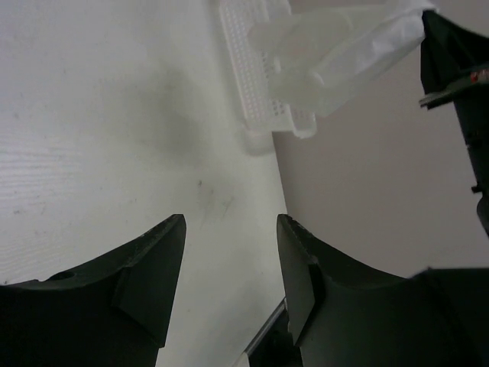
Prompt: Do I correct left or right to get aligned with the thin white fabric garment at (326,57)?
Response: Right.

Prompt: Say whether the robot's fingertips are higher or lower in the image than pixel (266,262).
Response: Higher.

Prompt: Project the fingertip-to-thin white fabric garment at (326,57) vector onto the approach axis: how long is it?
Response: 22.9 centimetres.

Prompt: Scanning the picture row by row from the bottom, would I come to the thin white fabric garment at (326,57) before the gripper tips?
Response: No.

